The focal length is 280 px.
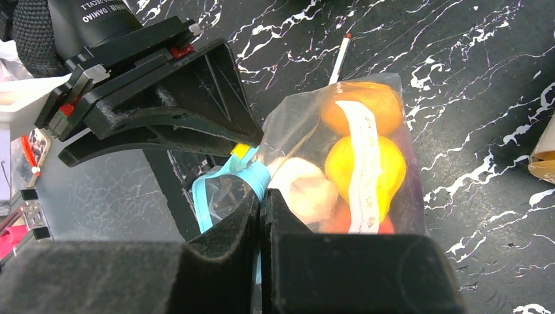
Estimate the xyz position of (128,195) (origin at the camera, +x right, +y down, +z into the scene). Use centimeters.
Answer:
(-30.0, 7.2, 56.7)

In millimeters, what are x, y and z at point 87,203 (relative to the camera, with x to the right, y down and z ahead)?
(-423, 96, 625)

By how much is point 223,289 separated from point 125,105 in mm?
112

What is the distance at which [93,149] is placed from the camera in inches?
6.89

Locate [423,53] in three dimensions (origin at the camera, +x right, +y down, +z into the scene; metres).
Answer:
(0.183, -0.133, 0.353)

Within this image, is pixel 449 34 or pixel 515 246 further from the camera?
pixel 449 34

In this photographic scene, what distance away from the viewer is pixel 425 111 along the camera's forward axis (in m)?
0.351

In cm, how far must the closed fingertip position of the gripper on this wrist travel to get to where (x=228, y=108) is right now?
7.7

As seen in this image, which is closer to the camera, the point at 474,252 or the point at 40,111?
the point at 40,111

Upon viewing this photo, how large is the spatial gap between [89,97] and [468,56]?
38.5 centimetres

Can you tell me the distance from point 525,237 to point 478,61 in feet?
0.670

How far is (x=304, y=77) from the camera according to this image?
0.418 meters

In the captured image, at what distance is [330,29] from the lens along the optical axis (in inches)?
15.83

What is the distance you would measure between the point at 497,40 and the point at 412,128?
132 mm

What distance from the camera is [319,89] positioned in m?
0.405

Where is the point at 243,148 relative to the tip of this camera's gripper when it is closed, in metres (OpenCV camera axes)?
(-0.018, -0.026, 0.071)

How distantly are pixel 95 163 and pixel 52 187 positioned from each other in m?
0.179

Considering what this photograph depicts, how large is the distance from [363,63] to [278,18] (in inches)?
6.09

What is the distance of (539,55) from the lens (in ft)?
1.004

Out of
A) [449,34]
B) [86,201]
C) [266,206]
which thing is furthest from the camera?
[86,201]

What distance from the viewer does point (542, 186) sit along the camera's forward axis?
11.95 inches

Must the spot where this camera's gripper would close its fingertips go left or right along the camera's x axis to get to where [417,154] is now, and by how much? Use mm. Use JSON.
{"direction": "right", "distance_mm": 184}

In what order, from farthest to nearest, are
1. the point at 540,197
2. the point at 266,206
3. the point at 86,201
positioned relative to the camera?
the point at 86,201, the point at 540,197, the point at 266,206

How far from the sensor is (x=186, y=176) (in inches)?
19.87

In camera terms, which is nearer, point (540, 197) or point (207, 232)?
point (207, 232)

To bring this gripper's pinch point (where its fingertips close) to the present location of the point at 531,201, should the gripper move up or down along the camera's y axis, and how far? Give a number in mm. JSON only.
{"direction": "down", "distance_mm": 29}

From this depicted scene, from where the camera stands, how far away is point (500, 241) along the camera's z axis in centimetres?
31.7
